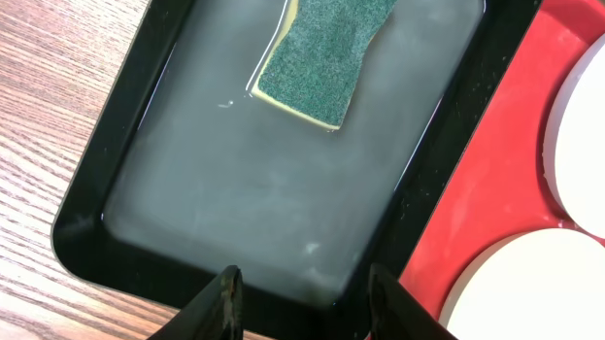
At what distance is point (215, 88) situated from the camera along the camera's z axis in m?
0.193

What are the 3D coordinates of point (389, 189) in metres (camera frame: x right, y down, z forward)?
(0.062, 0.014, 0.224)

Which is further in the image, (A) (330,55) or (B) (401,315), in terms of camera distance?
(A) (330,55)

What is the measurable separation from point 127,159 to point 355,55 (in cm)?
14.9

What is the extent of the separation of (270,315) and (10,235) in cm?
16.3

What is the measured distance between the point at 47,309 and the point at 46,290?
0.041 ft

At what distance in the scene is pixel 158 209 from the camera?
198 mm

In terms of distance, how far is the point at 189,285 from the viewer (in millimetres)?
195

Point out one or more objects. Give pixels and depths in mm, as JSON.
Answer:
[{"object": "black tray", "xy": [238, 209], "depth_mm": 207}, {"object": "green sponge", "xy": [325, 58], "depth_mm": 175}]

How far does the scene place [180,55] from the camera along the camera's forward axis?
18.6cm

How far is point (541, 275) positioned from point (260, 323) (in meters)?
0.235

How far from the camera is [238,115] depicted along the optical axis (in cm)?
19.8

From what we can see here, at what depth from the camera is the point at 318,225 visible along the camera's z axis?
0.219 meters

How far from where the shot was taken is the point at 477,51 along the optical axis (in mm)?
209

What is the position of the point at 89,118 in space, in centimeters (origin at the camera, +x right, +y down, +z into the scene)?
(-12.5, -3.0, 18.5)

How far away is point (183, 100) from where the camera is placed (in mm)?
190

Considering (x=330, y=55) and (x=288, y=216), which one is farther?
(x=288, y=216)
